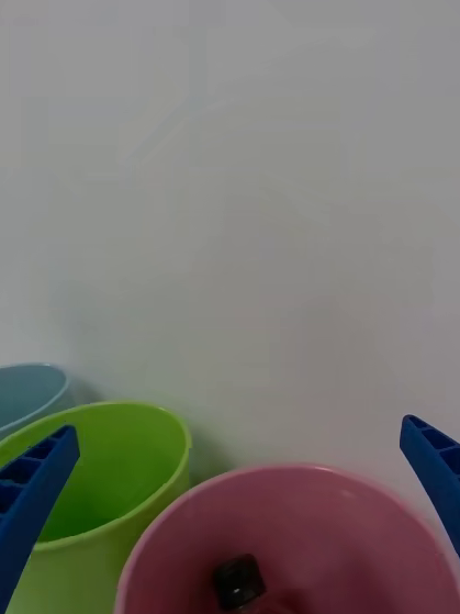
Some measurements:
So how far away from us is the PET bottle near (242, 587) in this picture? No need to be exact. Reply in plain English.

Depth: 11 inches.

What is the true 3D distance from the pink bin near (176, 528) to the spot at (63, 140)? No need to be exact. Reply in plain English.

Estimated: 13 inches.

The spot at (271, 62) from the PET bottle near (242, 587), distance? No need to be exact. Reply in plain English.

Around 13 inches.

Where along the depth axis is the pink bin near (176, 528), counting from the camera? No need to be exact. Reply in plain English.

The depth is 10 inches.

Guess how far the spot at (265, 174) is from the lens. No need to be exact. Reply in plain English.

The camera is 11 inches from the spot at (265, 174).

